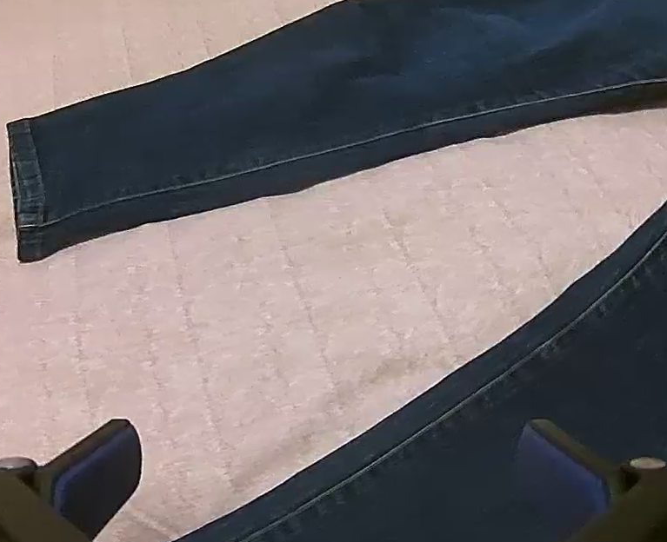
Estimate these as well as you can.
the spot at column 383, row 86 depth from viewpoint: 0.477 m
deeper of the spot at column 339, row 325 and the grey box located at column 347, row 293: No grey box visible
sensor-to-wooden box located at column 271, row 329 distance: Not visible
